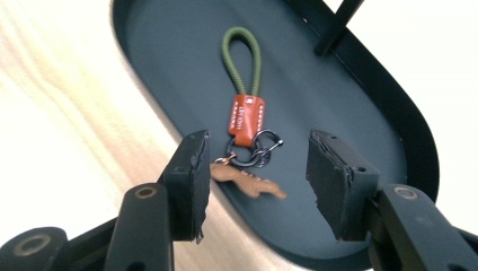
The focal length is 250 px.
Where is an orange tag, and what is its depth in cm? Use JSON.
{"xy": [246, 122], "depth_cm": 19.4}
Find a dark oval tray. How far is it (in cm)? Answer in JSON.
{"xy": [333, 93], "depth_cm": 21.1}
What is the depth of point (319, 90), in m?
0.21
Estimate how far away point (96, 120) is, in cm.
19.7
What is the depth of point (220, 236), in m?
0.18
